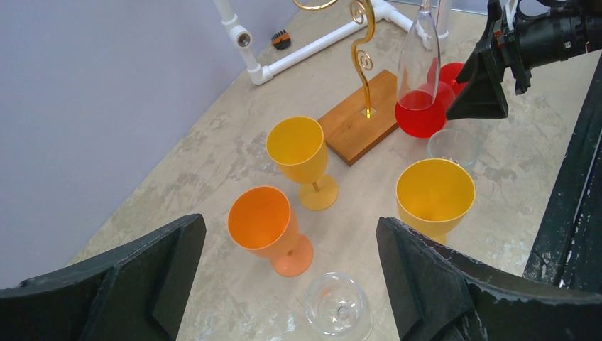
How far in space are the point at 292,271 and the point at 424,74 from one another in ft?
1.163

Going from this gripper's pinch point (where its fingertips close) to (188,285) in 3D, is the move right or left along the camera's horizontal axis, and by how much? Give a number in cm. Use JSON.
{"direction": "left", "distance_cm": 4.2}

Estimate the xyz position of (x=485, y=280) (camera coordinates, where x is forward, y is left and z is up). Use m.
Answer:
(0.073, -0.044, -0.026)

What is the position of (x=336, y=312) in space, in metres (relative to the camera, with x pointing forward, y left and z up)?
(0.292, -0.030, -0.134)

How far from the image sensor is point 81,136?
0.544m

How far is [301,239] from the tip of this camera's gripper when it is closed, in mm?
381

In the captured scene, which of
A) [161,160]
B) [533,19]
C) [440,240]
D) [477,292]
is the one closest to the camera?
[477,292]

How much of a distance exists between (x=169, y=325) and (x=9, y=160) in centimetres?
55.8

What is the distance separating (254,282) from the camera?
1.646ft

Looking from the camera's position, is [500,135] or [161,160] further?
[161,160]

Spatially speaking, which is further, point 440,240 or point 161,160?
point 161,160

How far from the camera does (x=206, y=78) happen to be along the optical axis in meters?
0.714

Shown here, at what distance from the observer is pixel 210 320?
0.486 meters

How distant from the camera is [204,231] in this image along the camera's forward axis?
0.495 ft

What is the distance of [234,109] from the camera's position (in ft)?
2.373

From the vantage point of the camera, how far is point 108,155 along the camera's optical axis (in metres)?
0.594

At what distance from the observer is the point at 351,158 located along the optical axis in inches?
22.05

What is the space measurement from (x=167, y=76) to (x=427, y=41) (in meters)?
0.512

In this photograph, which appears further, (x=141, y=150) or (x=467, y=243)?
(x=141, y=150)

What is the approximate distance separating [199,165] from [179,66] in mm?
215

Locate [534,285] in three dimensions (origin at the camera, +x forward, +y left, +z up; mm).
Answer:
(72, -54, -27)

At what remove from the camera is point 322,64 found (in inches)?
28.91

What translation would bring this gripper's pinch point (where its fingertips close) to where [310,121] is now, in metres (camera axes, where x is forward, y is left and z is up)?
(0.289, -0.015, 0.099)

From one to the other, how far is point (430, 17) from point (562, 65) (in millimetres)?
410

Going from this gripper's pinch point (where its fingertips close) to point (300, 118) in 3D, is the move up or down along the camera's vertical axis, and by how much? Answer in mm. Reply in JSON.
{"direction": "up", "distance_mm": 104}

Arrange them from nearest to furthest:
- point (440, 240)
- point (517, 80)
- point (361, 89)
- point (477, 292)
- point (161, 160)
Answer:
point (477, 292)
point (517, 80)
point (440, 240)
point (361, 89)
point (161, 160)

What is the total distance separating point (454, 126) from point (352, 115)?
0.192 meters
